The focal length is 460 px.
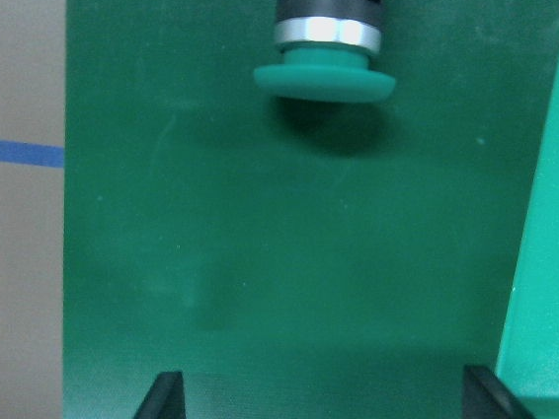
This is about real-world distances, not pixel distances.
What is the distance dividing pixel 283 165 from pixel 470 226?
63mm

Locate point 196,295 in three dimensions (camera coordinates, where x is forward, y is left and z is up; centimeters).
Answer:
(15.3, 2.8, -2.9)

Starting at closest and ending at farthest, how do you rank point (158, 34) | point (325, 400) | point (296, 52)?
point (296, 52) < point (158, 34) < point (325, 400)

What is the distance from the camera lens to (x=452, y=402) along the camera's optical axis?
0.159 m

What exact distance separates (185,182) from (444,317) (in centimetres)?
9.7

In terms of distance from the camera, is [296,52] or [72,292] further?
[72,292]

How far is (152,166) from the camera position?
14.5 centimetres

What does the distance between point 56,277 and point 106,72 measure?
13.1cm

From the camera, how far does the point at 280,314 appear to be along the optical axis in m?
0.154

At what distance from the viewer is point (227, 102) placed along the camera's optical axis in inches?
5.58

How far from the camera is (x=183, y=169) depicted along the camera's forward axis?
0.477 ft

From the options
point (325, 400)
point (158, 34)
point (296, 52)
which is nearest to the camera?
point (296, 52)

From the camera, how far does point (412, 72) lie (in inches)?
5.48

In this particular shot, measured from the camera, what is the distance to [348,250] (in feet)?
0.491

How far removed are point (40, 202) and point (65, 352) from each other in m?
0.094

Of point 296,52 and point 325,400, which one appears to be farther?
point 325,400

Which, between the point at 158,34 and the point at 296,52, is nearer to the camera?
the point at 296,52

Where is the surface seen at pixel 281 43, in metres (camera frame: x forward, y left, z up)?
(0.119, -0.001, 0.043)

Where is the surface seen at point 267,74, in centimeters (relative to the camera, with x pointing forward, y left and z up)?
(12.1, 0.3, 3.5)

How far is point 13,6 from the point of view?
206mm

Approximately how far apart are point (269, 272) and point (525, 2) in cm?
11.4

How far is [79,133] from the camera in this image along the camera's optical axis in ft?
0.471

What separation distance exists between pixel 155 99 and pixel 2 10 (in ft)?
0.397
